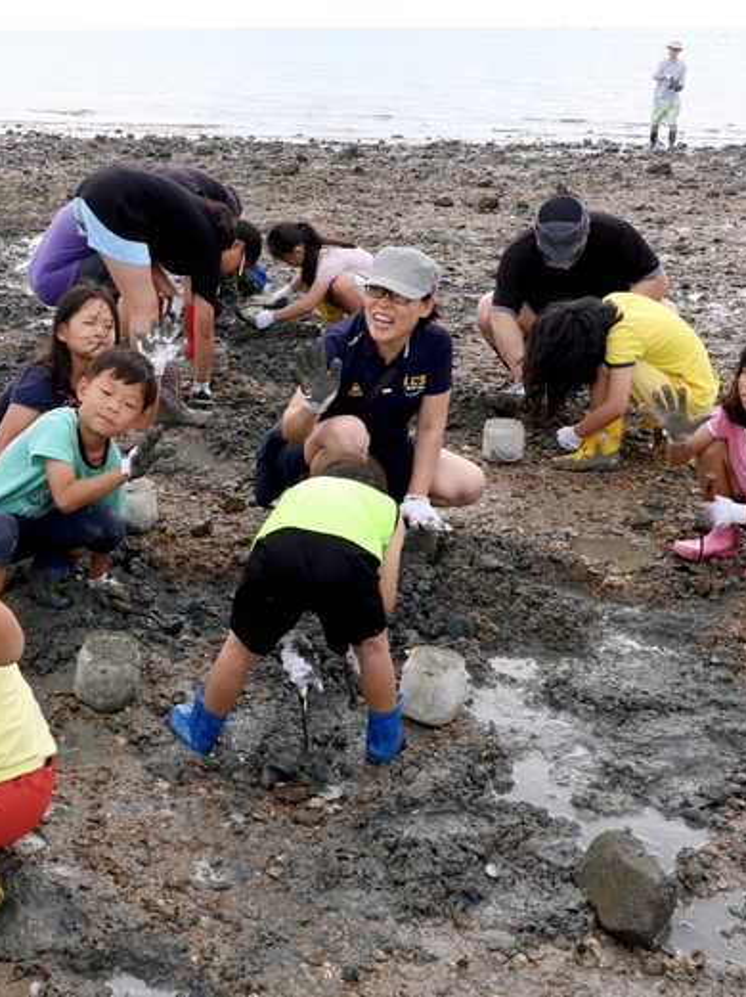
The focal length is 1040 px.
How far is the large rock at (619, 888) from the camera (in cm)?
229.1
